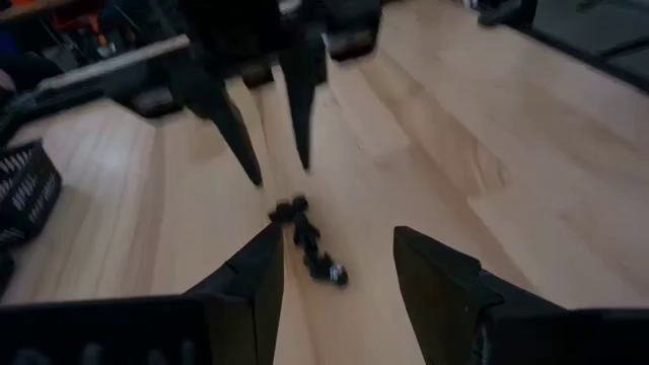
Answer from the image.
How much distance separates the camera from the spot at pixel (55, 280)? 276 millimetres.
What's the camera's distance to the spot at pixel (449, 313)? 73 millimetres.
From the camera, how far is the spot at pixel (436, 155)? 281 millimetres.
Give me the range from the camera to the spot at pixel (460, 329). 69 millimetres.
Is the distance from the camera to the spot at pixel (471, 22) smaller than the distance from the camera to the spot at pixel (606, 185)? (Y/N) N.
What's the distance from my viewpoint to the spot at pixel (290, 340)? 199 millimetres.
